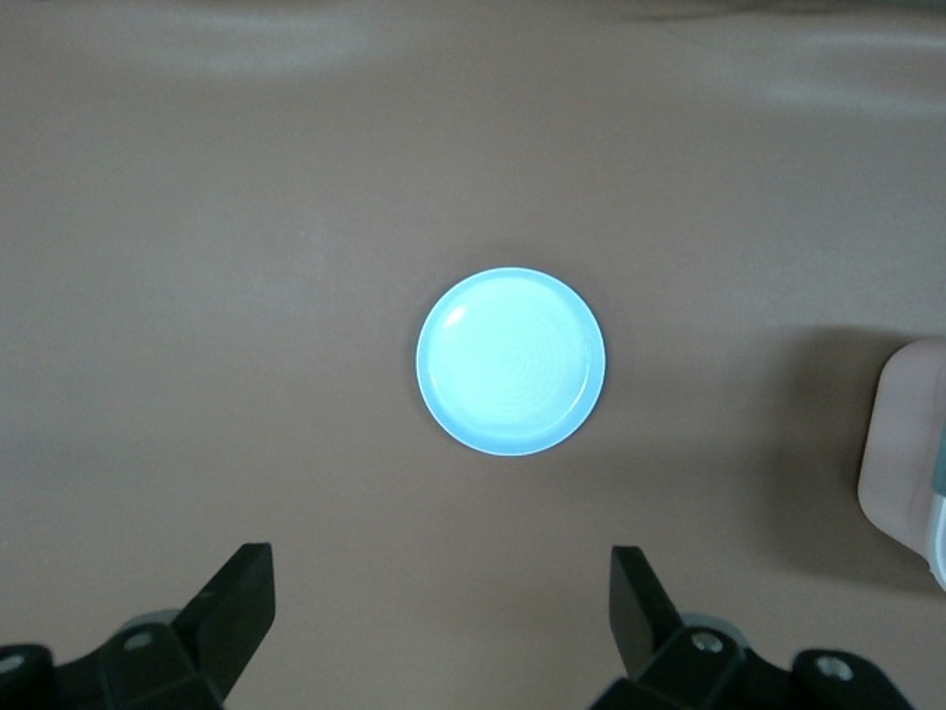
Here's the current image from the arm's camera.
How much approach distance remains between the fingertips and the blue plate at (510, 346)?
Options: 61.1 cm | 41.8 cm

41.8 cm

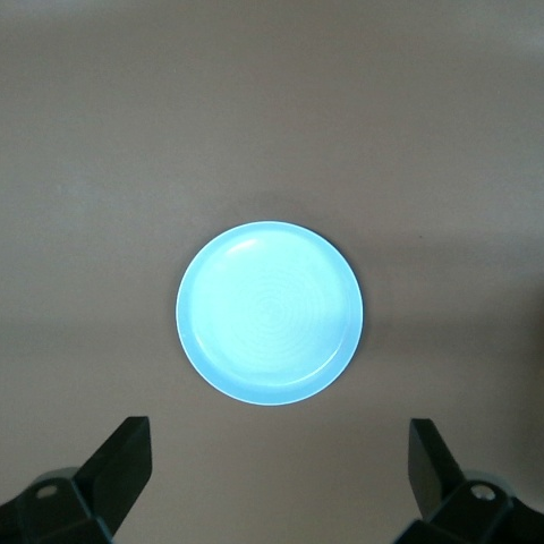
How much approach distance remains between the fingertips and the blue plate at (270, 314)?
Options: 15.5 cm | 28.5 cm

28.5 cm

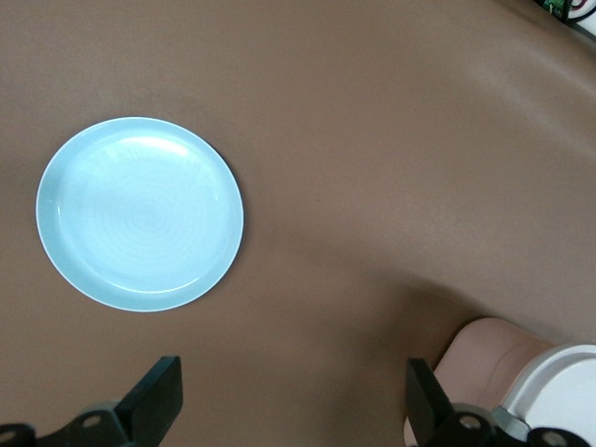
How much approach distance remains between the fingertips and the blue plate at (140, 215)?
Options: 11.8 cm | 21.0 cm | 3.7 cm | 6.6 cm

21.0 cm

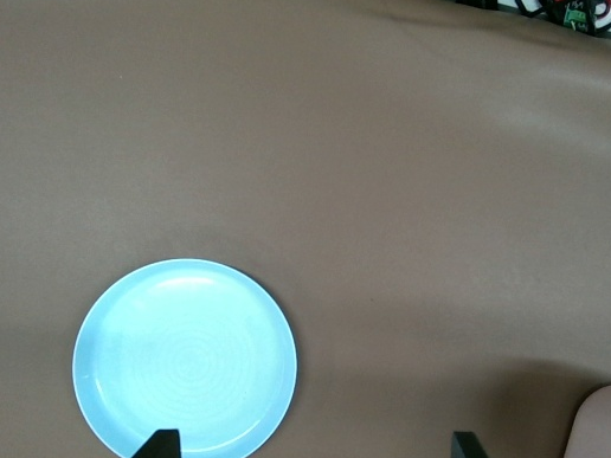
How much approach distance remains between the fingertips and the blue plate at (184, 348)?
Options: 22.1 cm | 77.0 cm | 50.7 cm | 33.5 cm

22.1 cm

